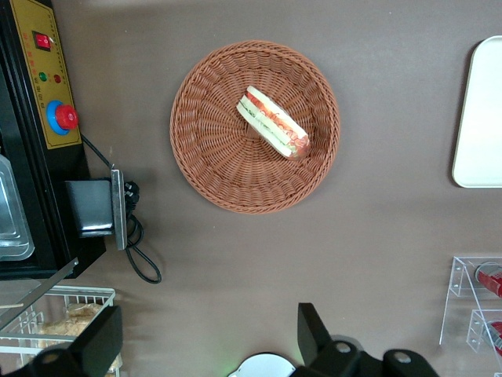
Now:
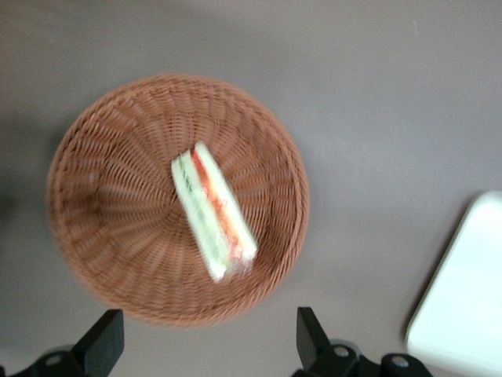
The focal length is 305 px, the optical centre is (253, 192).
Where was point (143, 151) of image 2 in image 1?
[216, 107]
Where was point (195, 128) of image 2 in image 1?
[243, 80]
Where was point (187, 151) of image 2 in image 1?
[243, 96]
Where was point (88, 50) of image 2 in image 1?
[163, 58]
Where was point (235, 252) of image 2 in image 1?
[293, 137]
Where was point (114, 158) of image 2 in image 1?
[200, 119]
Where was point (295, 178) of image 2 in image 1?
[319, 85]
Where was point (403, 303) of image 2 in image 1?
[441, 154]
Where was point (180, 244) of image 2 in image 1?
[260, 162]
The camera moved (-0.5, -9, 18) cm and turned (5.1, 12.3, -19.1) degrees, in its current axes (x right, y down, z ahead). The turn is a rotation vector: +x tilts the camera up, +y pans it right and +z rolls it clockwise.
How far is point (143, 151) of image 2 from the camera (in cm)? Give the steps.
Same point in image 1: (216, 107)
Lens distortion: small
Without the rotation = (216, 107) rotated by (-5.1, -12.3, 19.1) degrees = (176, 114)
Parallax in y = 114 − 151 = -37 px
Pixels from centre = 114 − 192 = -78 px
Depth = (focal length × move down − pixels from centre × move ahead) / parallax = (305 × (-9) − (-78) × 18) / (-37) = (-2745 − (-1404)) / (-37) = -1341 / (-37) = 36.2 cm
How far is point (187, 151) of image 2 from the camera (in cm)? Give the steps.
Same point in image 1: (243, 96)
Lens distortion: small
Without the rotation = (243, 96) rotated by (-5.1, -12.3, 19.1) degrees = (206, 114)
Parallax in y = 114 − 151 = -37 px
Pixels from centre = 114 − 192 = -78 px
Depth = (focal length × move down − pixels from centre × move ahead) / parallax = (305 × (-9) − (-78) × 18) / (-37) = (-2745 − (-1404)) / (-37) = -1341 / (-37) = 36.2 cm
